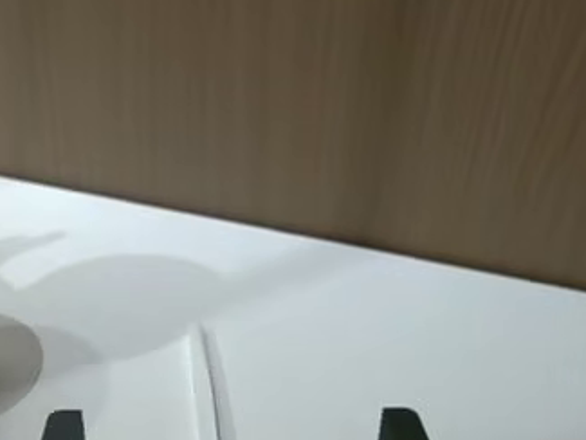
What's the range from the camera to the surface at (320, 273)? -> Approximately 17.2 inches
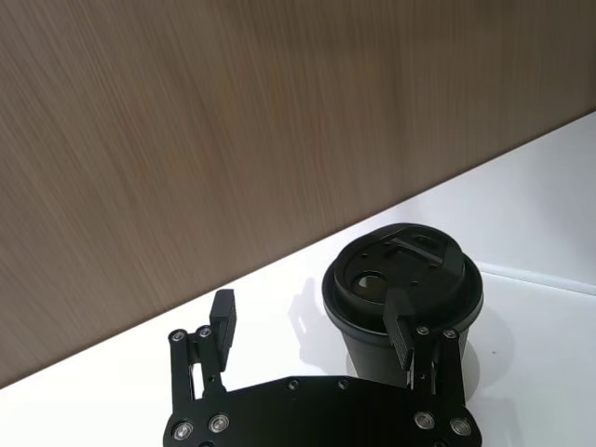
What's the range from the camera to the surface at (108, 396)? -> Approximately 12.2 inches
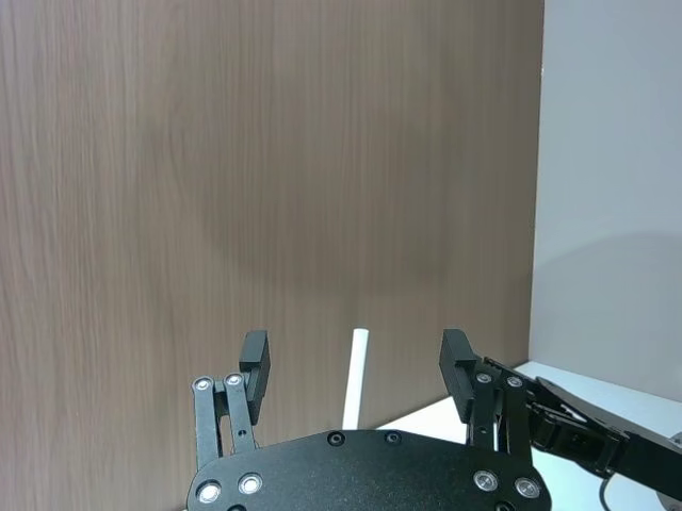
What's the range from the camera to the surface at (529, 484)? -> Approximately 4.2 inches
